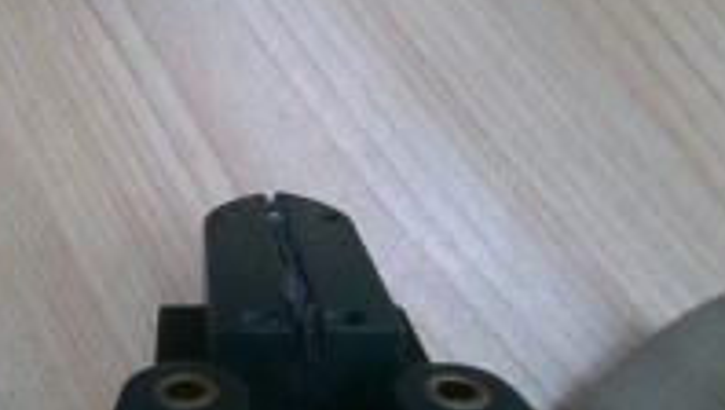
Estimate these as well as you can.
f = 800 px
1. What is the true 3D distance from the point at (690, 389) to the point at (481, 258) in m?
0.039 metres.
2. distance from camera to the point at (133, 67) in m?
0.138 metres.
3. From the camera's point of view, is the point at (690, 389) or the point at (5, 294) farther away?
The point at (5, 294).
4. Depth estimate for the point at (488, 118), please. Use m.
0.141 metres.
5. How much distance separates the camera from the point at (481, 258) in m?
0.133 metres.
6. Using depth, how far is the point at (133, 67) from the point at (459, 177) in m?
0.060 metres.
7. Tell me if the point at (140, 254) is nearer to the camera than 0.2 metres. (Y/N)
Y.
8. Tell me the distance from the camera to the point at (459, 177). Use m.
0.137 metres.
